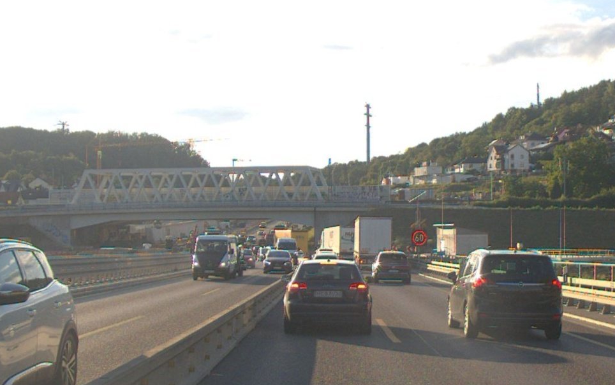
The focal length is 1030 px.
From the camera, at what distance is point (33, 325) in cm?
934

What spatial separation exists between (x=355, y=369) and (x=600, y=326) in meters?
10.8

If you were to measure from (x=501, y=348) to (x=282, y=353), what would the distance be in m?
3.70

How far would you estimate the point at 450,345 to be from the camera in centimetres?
1755

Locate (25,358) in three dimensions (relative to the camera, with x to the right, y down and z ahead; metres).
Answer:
(-2.46, 1.39, 9.05)

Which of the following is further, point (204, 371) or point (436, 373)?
point (436, 373)

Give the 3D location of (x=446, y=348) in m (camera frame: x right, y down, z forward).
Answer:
(2.32, 2.47, 16.99)

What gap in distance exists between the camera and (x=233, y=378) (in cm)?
1263

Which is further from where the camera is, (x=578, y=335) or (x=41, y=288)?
(x=578, y=335)

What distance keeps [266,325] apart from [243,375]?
9.08m

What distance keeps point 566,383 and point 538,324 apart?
237 inches

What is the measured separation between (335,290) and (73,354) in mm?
8670

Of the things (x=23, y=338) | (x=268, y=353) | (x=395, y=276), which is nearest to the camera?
(x=23, y=338)

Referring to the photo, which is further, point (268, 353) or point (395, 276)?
point (395, 276)

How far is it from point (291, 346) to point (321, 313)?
5.59 ft

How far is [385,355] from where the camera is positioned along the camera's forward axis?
15643mm

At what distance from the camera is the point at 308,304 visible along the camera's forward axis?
61.4 feet

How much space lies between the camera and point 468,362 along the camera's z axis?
1472 cm

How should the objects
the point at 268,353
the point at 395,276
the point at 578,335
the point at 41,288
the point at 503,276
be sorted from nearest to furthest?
the point at 41,288, the point at 268,353, the point at 503,276, the point at 578,335, the point at 395,276

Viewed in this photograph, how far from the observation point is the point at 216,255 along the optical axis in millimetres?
54345

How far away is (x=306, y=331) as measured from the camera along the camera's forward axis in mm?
20481

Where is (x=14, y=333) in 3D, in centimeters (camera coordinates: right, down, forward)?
(-249, 115, 882)

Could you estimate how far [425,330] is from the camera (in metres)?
21.0
